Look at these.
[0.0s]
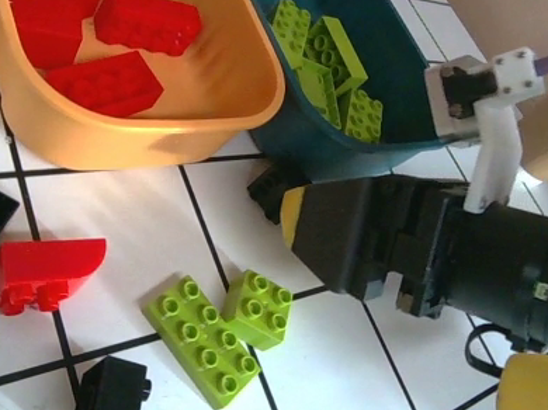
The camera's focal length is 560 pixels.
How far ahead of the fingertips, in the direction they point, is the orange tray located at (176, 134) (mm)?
191
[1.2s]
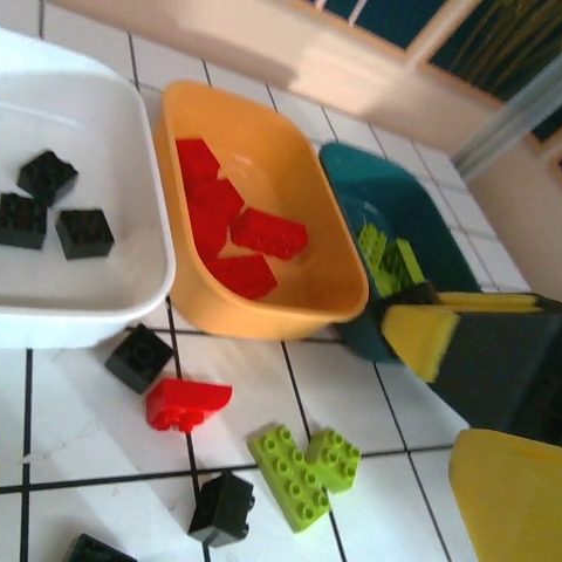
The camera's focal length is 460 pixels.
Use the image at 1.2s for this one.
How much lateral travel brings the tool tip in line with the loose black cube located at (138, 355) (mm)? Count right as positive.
-51
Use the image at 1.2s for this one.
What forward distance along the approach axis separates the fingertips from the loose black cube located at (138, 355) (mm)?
175
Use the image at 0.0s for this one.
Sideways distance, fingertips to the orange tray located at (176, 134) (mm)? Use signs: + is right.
-22
